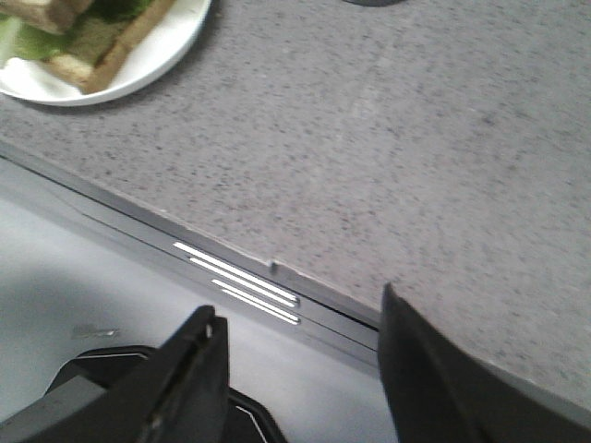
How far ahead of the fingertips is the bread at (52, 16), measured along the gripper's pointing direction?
Close to 17.3 centimeters.
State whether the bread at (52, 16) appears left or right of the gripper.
Left, as far as I can tell.
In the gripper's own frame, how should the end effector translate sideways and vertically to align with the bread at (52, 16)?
Shift 13.6 centimeters left and 8.3 centimeters up.
